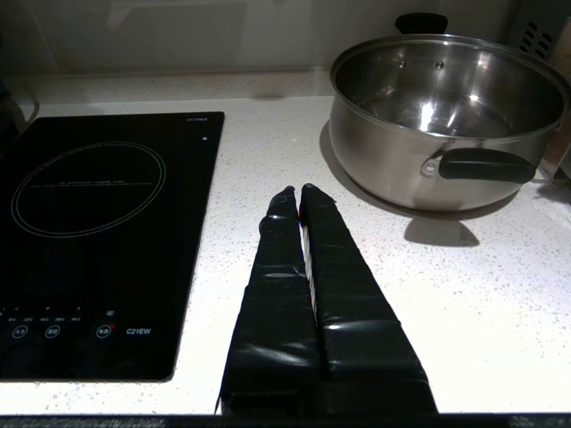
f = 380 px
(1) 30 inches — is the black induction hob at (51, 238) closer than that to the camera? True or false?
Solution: True
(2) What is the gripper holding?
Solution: Nothing
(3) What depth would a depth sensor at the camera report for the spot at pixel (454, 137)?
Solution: 12.0 inches
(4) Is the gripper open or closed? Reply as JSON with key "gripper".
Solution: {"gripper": "closed"}
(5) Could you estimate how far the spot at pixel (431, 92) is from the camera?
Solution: 18.0 inches
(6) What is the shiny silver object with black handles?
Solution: A metal cooking pot
